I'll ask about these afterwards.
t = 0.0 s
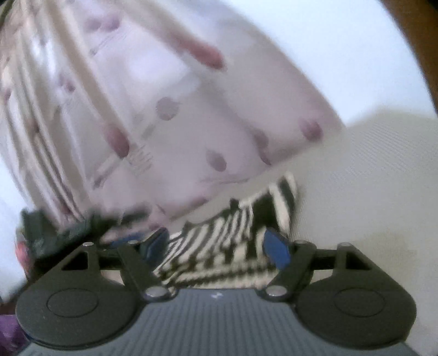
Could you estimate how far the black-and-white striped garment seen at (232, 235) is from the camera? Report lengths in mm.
358 millimeters

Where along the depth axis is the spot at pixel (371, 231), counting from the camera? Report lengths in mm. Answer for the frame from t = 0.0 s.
169 millimeters

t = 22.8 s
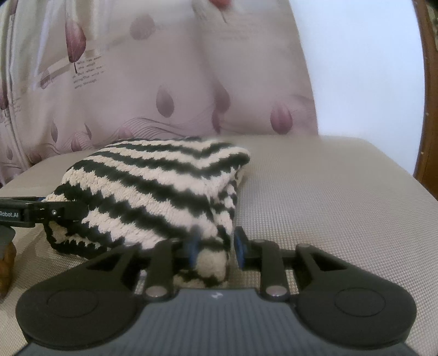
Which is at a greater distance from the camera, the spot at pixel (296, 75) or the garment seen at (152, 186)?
the spot at pixel (296, 75)

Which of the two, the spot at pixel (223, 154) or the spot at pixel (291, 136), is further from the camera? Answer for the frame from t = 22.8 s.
the spot at pixel (291, 136)

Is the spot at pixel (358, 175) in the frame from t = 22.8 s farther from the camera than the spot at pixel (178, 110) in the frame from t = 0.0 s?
no

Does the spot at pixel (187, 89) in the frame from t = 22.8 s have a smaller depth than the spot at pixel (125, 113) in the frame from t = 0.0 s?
yes

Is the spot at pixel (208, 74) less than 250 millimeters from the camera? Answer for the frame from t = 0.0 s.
no

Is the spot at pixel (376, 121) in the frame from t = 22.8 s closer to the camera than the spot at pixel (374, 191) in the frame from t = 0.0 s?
no

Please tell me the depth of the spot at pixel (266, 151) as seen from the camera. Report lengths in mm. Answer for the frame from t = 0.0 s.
578 millimeters

